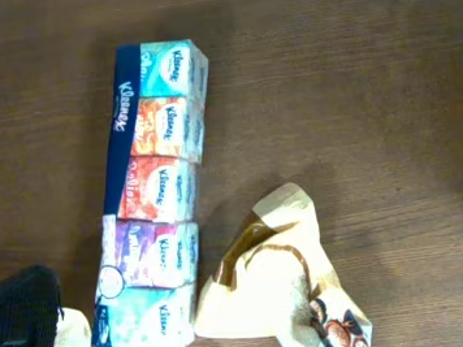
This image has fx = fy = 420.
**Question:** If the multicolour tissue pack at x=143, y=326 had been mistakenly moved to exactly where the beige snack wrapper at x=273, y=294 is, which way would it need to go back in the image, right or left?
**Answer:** Left.

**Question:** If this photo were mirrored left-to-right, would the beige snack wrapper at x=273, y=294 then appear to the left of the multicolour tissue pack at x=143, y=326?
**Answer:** Yes.

